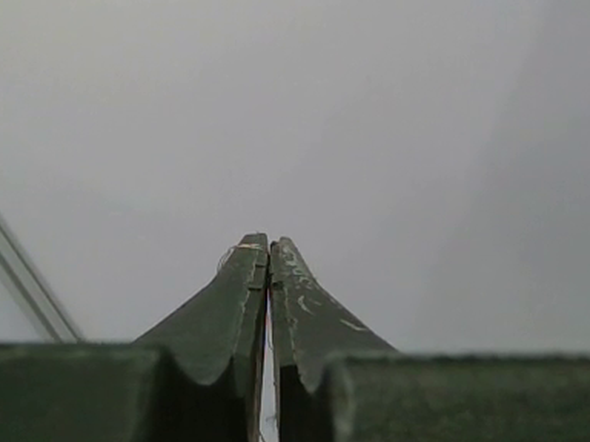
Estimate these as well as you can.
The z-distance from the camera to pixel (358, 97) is 0.72 metres.
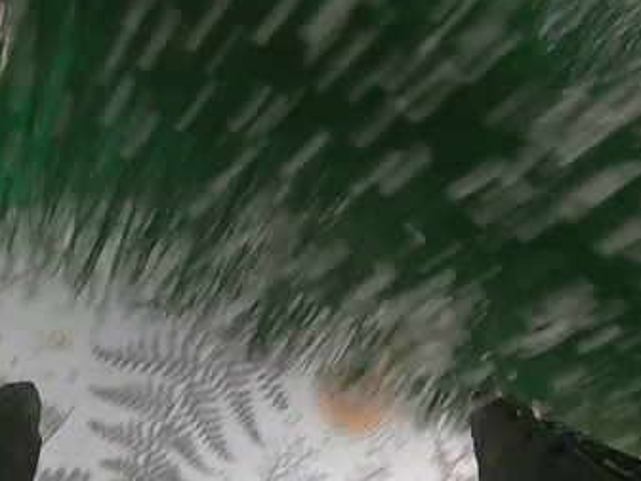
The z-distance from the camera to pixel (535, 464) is 0.12 metres.
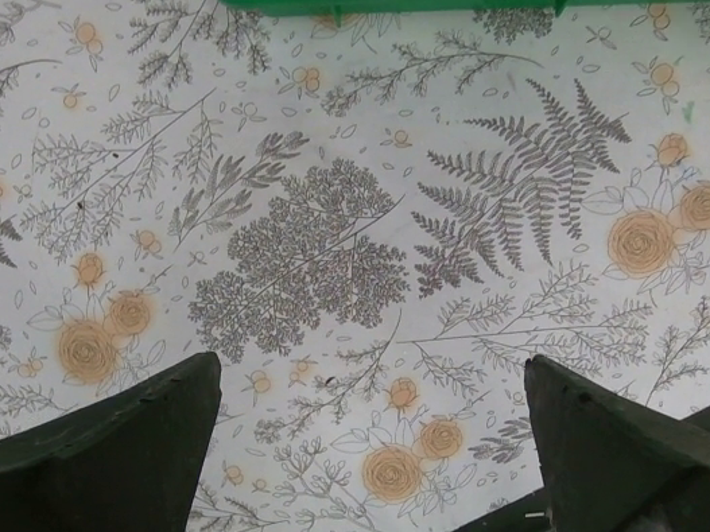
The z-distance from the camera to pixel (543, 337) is 0.32 metres.
